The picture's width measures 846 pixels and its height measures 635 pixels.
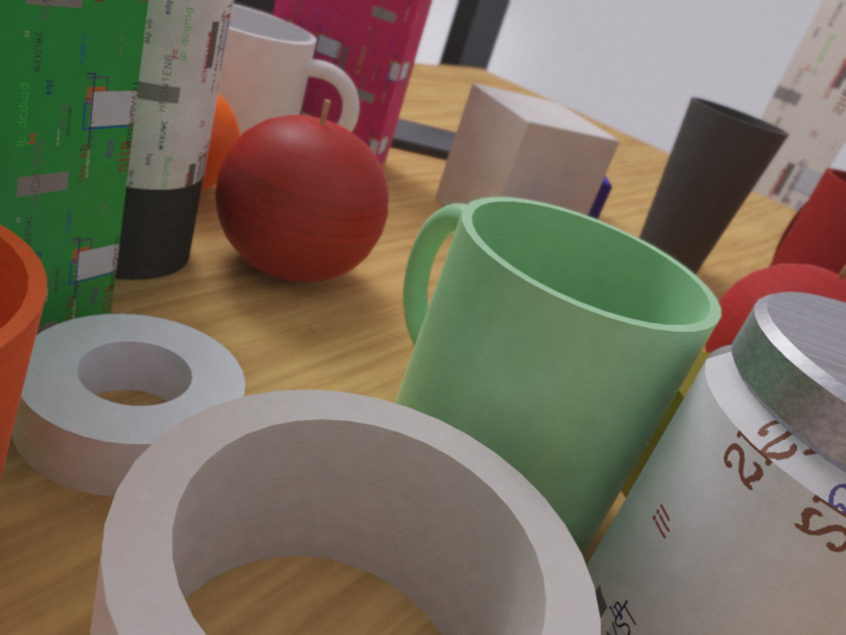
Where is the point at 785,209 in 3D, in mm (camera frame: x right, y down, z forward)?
(420, -125, 845)

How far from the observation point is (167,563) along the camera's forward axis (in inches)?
5.05

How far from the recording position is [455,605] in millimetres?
187

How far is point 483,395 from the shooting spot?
0.197m

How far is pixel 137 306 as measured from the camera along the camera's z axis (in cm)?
27.9

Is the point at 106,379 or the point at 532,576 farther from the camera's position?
the point at 106,379

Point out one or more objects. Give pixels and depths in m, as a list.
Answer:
- cup (708,179): 0.473 m
- mug (549,346): 0.184 m

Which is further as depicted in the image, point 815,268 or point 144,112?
point 815,268

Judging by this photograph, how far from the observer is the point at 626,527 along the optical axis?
0.631 ft

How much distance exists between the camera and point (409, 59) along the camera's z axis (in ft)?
1.574

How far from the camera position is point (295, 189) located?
0.290 m

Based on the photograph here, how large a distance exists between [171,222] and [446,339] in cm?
14.5

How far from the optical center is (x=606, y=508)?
0.223m

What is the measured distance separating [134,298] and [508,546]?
184mm

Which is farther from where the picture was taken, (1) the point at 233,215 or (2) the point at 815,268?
(2) the point at 815,268

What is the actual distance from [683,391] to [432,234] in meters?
0.104

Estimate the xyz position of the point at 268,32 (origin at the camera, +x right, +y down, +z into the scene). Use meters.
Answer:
(-0.100, -0.184, 0.471)

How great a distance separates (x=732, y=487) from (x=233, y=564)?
0.123 m
